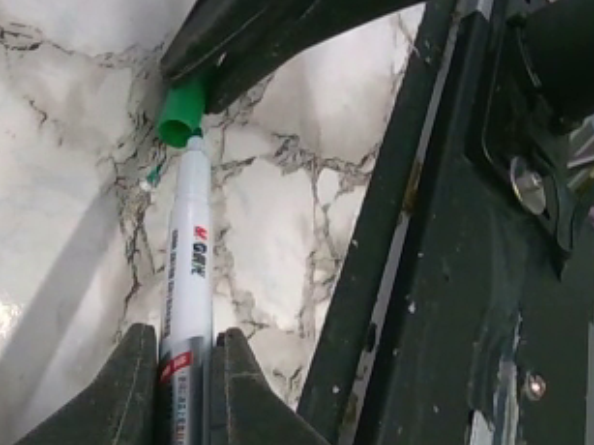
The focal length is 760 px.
Q: how far away is the point at (449, 293) from the camera in this shot
No need to be exact.
A: 306 mm.
Q: What's the difference between how far the point at (511, 128) is and how far the point at (246, 411) is from the camera? No need to be exact.
A: 278 mm.
Q: Camera-to-point at (49, 51) range? No need to be exact.
A: 194 mm.
Q: Estimate the real-world distance between the point at (246, 411) and the point at (49, 51). No need to be exact.
A: 131 mm.
Q: How far is the point at (89, 355) located from the point at (511, 128)? No need to be exact.
A: 265 mm.
